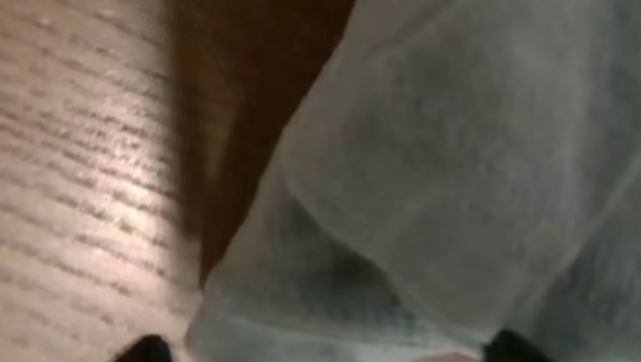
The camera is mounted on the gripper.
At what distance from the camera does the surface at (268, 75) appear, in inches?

~4.0 inches

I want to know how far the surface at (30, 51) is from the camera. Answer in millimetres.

~99 millimetres

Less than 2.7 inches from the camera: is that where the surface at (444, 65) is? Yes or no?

no

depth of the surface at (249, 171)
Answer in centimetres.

~10.8 centimetres

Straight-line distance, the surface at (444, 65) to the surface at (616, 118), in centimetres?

~2.9 centimetres

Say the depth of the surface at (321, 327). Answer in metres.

~0.106 metres

